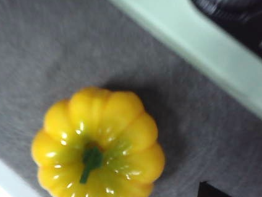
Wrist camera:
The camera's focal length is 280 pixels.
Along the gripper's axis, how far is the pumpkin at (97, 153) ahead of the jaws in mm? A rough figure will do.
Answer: 44 mm
